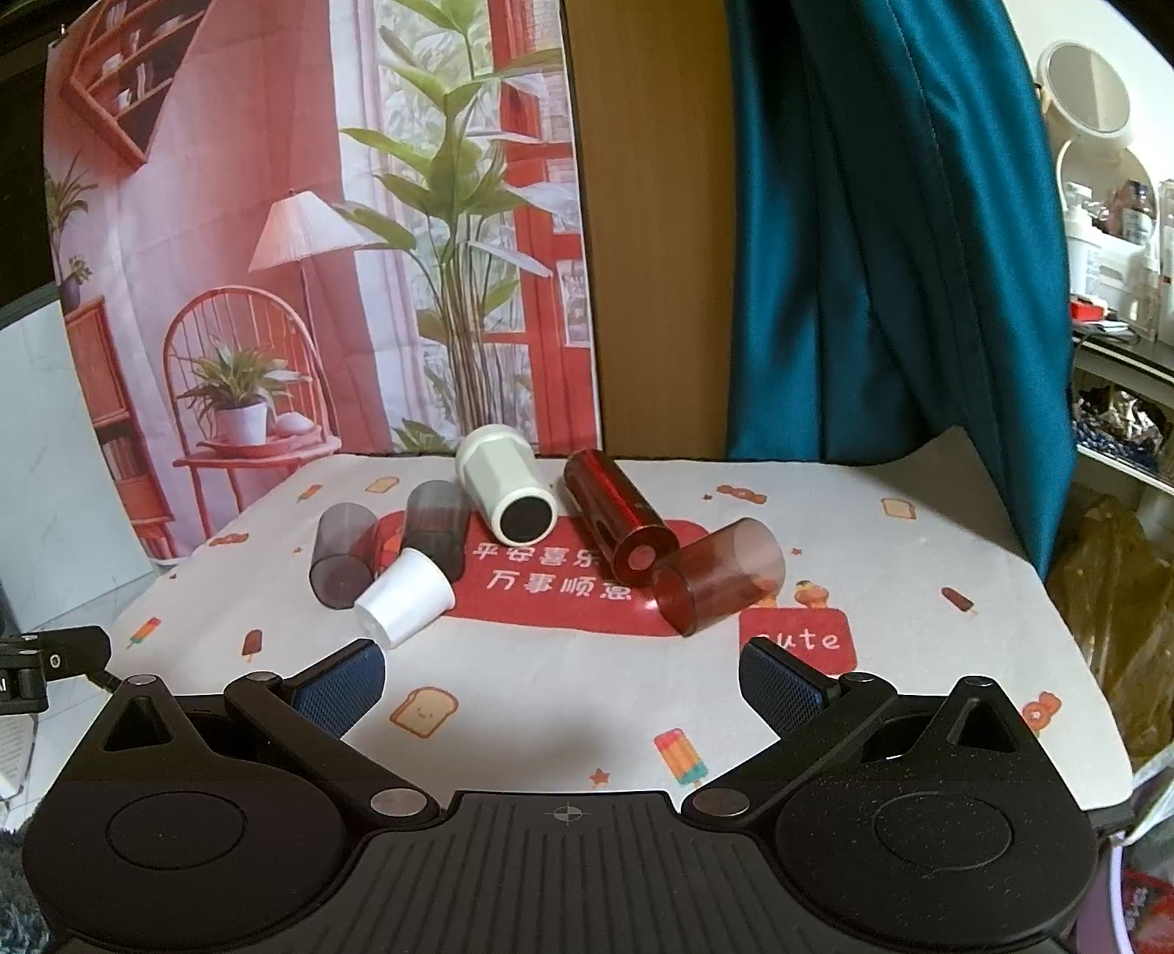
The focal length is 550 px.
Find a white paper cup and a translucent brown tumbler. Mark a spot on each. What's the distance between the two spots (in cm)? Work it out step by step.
White paper cup: pixel (413, 591), depth ≈ 43.1 cm
Translucent brown tumbler: pixel (731, 568), depth ≈ 40.5 cm
Difference in the image plane ≈ 25.2 cm
Depth difference = 43.1 − 40.5 = 2.6 cm
Straight-line distance = √(difference in the image plane² + depth difference²) = √(25.2² + 2.6²) = 25.3 cm
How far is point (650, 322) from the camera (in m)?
0.76
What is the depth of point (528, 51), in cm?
63.4
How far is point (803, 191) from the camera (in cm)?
47.8
